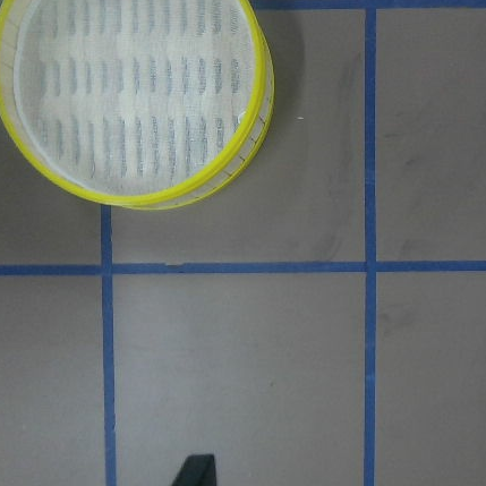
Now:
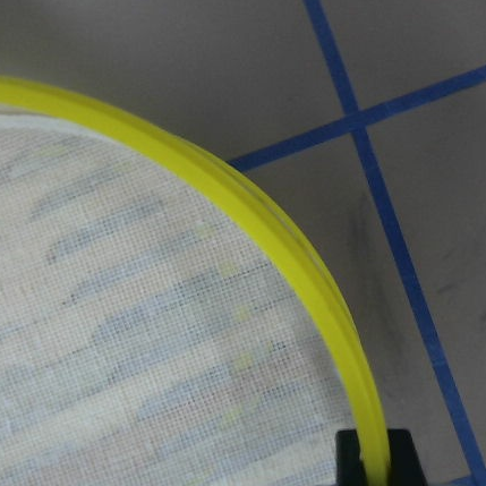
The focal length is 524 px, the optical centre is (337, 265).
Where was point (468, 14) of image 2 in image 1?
out of view
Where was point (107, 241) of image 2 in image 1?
out of view
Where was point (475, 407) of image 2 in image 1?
[382, 219]
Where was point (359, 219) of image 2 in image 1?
[351, 69]
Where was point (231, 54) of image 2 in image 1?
out of view
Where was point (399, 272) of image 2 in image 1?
[364, 114]
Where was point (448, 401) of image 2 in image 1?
[366, 209]
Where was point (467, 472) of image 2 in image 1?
[362, 259]
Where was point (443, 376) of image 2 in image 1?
[369, 192]
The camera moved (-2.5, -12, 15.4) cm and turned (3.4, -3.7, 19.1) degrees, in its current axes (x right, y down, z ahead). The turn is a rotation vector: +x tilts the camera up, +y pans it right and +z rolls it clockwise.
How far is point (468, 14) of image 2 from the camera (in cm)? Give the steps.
In image 1: out of view, so can't triangulate
Depth ≈ 32.8 cm
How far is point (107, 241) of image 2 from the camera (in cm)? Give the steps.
In image 1: out of view, so can't triangulate
Depth ≈ 17.4 cm
